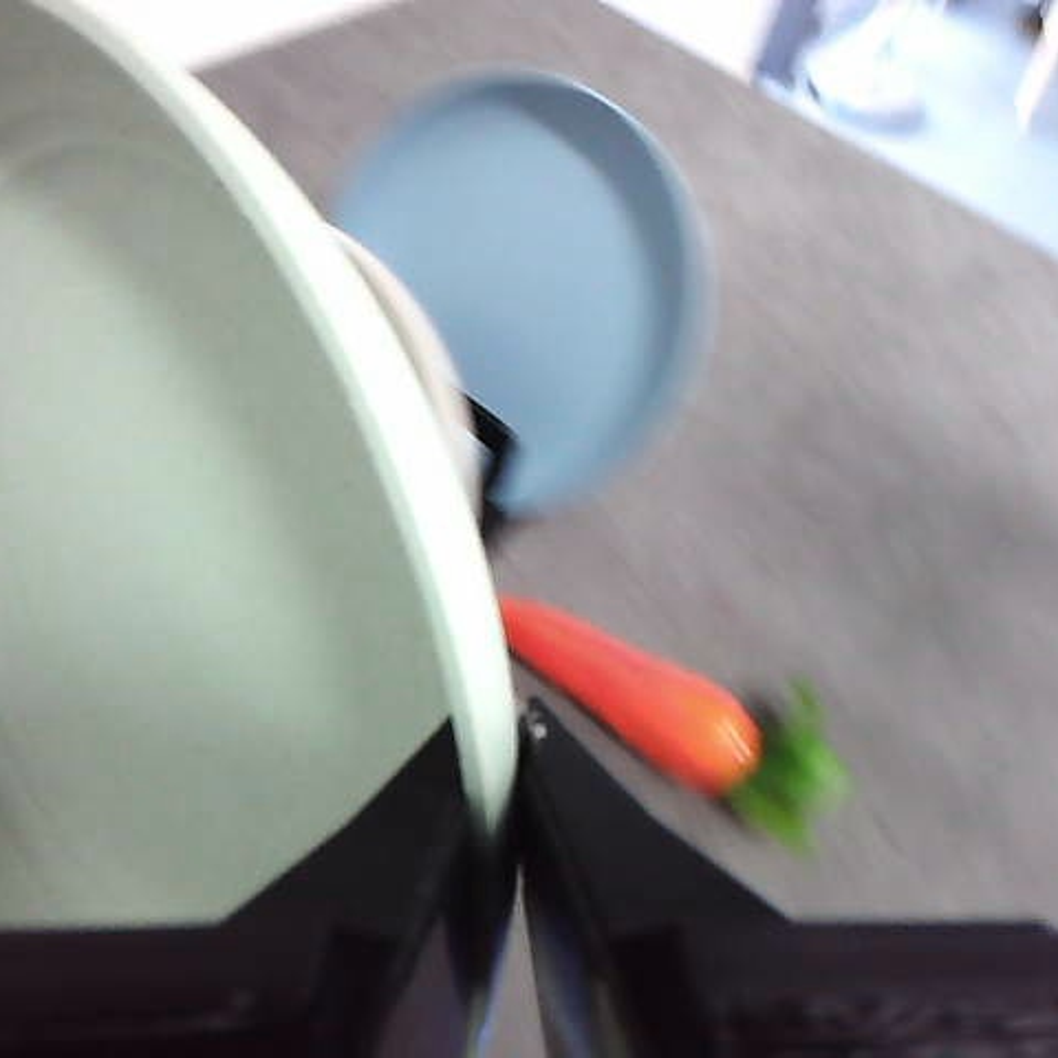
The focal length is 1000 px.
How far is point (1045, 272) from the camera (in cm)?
75.7
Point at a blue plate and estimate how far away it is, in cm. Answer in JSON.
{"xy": [552, 289], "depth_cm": 48.5}
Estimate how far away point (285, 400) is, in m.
0.146
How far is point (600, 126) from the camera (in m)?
0.455
